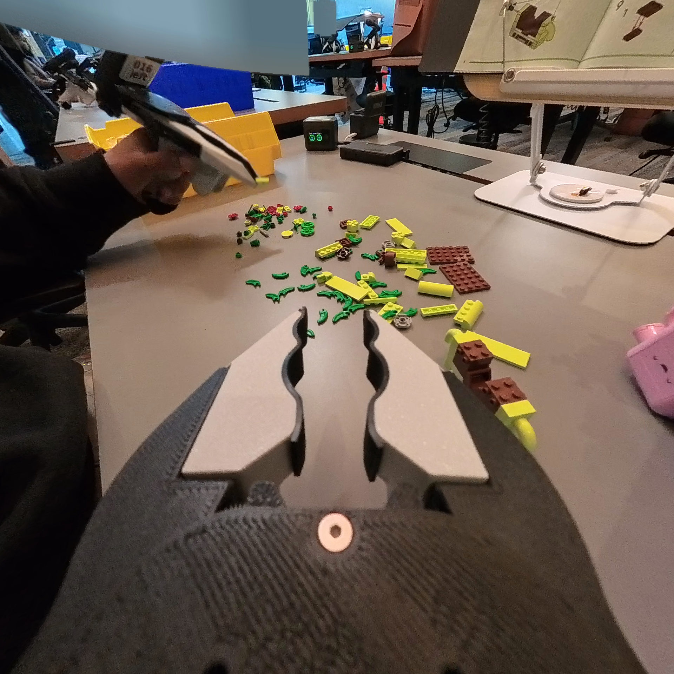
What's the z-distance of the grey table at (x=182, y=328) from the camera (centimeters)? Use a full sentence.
Relative to the camera, the grey table at (x=182, y=328) sits at a depth of 27.1cm.
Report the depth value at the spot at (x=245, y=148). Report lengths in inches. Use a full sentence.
The range from the camera to the spot at (x=245, y=148) is 20.4in.
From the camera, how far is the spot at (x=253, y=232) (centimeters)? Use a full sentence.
From where the picture was taken, the spot at (x=253, y=232) is about 40.2cm away.
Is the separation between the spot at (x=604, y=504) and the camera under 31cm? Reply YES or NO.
YES
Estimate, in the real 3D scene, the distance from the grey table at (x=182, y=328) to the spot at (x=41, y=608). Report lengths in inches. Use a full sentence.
The spot at (x=41, y=608) lies at a distance from the grey table at (x=182, y=328) of about 7.6in.
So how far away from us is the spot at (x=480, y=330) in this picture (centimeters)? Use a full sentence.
The spot at (x=480, y=330) has a depth from the camera of 24.3cm.
